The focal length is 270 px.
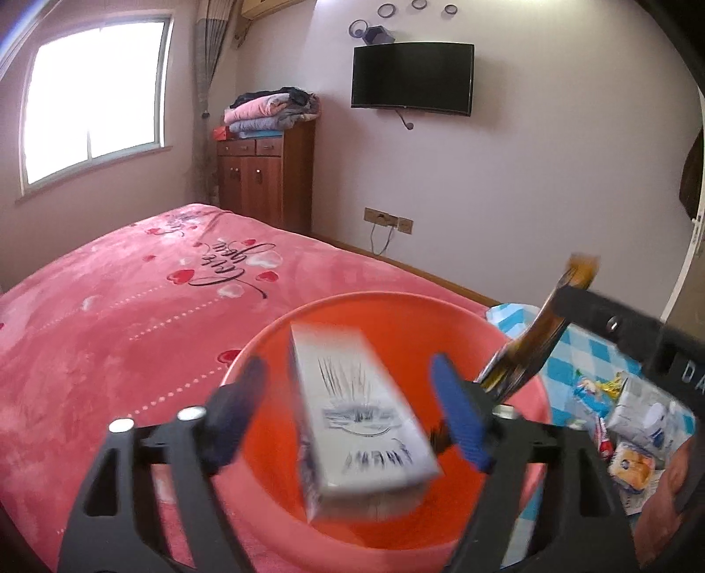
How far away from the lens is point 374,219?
175.1cm

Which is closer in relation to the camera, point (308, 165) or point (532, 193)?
point (532, 193)

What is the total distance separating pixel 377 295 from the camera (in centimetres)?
24.3

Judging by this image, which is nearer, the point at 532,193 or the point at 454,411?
the point at 454,411

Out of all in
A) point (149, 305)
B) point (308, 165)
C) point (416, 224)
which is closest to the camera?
point (149, 305)

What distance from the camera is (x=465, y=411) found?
0.07m

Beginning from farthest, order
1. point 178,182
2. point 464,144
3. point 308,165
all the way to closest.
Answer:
point 178,182, point 308,165, point 464,144

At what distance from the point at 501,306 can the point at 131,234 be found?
4.837ft

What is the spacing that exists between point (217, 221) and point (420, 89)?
1223 millimetres

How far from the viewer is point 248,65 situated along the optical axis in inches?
69.13

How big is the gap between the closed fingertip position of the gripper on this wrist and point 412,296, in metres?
0.13

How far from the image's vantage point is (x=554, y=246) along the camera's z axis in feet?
3.66

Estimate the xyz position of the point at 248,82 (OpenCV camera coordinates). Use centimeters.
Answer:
(-92.3, -190.3, 184.4)

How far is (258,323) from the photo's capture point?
0.54 m

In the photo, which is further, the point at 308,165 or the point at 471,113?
the point at 308,165

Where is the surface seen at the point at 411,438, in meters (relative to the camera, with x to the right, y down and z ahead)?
(0.024, 0.057, 0.089)

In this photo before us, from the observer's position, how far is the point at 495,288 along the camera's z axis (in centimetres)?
143.1

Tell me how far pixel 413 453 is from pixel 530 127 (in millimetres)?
1504

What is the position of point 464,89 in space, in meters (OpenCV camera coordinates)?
(0.576, -0.982, 0.980)

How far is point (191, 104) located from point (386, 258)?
2223mm

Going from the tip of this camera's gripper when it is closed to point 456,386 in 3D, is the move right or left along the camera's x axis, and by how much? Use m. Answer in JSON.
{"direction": "right", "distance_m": 0.038}

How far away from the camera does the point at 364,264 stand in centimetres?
76.9

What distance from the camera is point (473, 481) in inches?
6.53

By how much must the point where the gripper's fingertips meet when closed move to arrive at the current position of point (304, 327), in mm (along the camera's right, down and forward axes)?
(-36, -3, 86)

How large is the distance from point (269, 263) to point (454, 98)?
1.20 metres

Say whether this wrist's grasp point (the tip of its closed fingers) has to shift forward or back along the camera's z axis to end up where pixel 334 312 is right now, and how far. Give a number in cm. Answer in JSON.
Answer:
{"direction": "forward", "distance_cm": 10.2}

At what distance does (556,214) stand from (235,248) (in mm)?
1477
